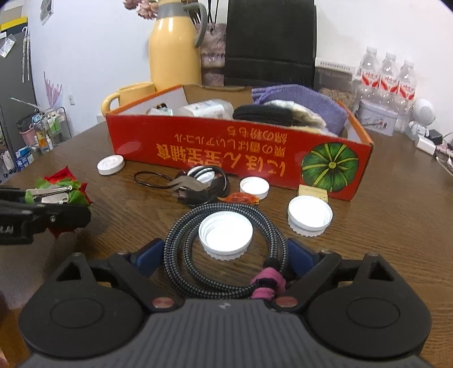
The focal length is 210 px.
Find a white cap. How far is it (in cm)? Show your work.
Pixel: (225, 233)
Endpoints: (198, 235), (252, 235)
Apparent span = 252 − 198 = 54 px
True span ≈ 4.0 cm
Depth = focal length × true span ÷ apparent span = 210 × 4.0 ÷ 54 = 15.6 cm
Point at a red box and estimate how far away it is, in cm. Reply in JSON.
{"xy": [285, 156], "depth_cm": 20.1}
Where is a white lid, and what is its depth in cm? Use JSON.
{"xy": [109, 165], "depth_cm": 25.6}
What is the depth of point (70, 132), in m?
1.398
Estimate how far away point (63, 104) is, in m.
1.264
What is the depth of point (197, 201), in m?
0.193
